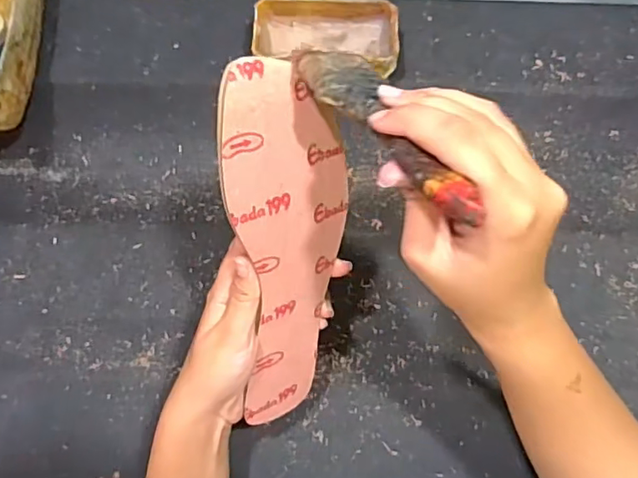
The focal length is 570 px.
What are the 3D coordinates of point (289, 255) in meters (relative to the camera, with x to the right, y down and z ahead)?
(-0.018, 0.010, 0.347)

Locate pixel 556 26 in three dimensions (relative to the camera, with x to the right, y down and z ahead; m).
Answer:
(0.227, -0.204, 0.542)

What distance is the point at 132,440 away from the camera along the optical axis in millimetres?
439

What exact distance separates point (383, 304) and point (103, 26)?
1.206 feet

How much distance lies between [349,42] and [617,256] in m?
0.30

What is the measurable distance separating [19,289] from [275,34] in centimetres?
31.6

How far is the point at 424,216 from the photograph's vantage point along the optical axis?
255mm

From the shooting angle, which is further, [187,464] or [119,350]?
[119,350]

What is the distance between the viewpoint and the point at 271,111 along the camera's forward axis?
0.32m

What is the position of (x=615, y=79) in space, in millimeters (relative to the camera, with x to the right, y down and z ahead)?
(274, -148, 524)

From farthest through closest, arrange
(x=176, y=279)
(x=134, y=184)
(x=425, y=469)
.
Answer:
(x=134, y=184)
(x=176, y=279)
(x=425, y=469)

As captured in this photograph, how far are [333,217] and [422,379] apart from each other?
173 mm

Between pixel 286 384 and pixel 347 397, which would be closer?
pixel 286 384

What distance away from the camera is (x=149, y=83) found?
1.739 ft

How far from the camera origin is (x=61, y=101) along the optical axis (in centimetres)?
53.4

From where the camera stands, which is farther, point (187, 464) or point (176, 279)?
point (176, 279)

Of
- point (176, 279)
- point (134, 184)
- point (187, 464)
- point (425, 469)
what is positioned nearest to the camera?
point (187, 464)

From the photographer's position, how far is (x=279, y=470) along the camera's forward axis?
43.1 cm

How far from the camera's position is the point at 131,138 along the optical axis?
0.54 metres

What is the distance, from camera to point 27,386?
0.45 meters

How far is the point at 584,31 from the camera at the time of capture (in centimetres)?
53.8

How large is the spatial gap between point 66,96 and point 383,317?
357 mm

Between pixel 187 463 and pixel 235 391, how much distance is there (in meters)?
0.06
